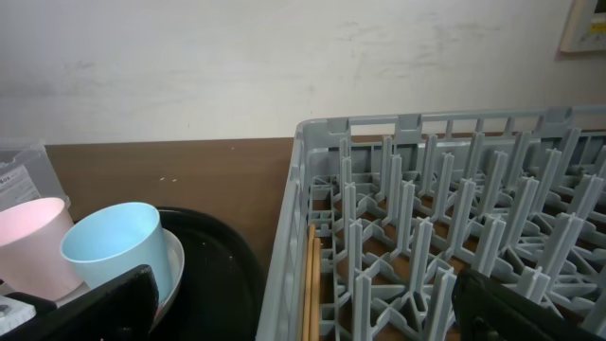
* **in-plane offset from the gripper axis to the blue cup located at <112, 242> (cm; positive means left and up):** [18, -11]
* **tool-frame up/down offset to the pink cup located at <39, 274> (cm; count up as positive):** -13
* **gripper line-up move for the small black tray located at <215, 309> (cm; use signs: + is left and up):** [8, -17]
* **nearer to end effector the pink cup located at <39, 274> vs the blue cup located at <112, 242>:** blue cup
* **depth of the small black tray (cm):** 29
